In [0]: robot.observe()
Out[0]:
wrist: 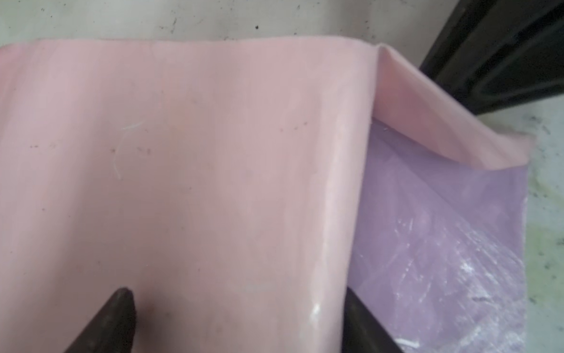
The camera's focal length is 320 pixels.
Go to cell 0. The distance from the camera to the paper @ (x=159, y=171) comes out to 99 millimetres.
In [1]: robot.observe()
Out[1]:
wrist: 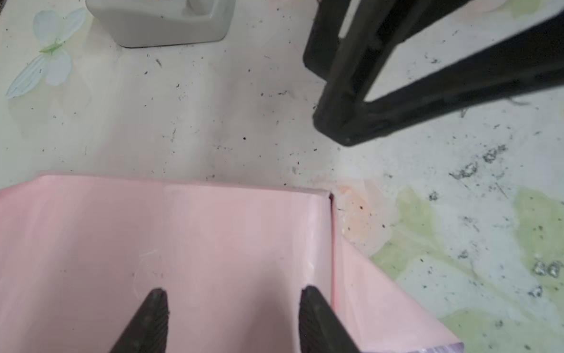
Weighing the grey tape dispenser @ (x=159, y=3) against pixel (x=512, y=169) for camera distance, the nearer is pixel (x=512, y=169).
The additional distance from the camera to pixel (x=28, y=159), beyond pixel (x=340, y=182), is 59 millimetres.
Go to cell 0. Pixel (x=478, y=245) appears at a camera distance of 151 millimetres.
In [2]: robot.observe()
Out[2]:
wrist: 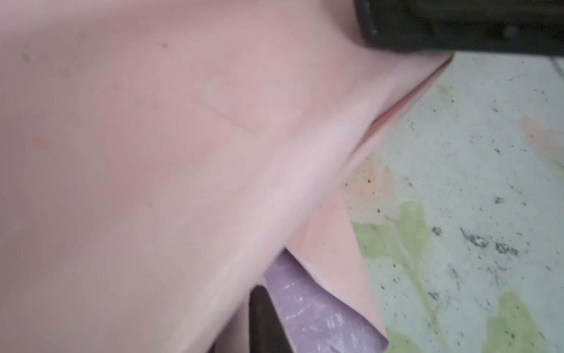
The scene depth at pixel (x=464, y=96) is 235 millimetres.
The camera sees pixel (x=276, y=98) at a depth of 72 millimetres.
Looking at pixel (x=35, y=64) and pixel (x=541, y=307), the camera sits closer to pixel (x=35, y=64).
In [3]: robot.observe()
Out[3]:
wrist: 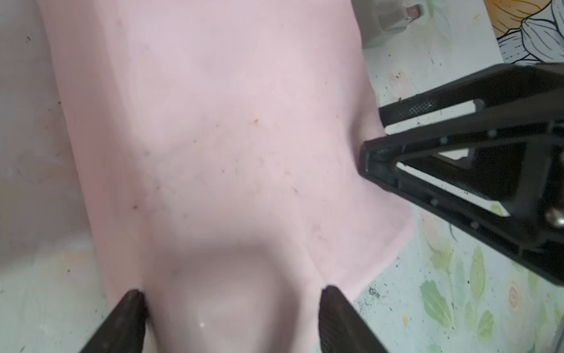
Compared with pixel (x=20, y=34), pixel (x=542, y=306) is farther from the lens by 346 millimetres.
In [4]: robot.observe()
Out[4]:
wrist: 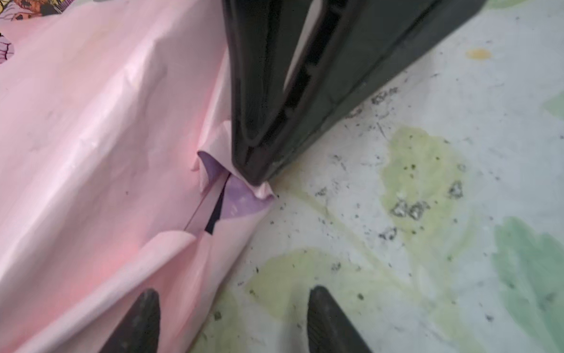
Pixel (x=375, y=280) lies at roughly 126 millimetres from the camera.
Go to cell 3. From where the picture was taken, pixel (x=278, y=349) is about 113 millimetres away.
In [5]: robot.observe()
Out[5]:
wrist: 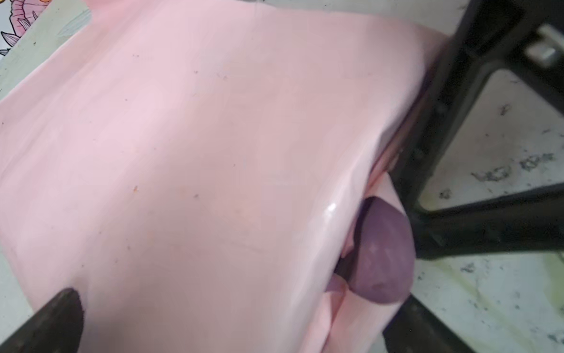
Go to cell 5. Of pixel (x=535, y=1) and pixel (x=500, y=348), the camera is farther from pixel (x=500, y=348).
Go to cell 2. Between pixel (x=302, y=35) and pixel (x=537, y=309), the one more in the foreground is pixel (x=302, y=35).
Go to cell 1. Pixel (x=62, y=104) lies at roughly 274 millimetres from the camera.
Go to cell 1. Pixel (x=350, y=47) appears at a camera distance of 80 millimetres.
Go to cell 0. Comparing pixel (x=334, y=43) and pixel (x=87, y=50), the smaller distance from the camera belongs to pixel (x=334, y=43).
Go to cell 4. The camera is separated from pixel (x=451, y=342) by 113 millimetres.
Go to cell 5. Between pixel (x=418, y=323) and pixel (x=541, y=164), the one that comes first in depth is pixel (x=418, y=323).
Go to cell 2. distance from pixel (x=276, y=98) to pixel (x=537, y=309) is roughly 176 millimetres
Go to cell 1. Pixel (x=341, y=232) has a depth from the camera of 204 millimetres.
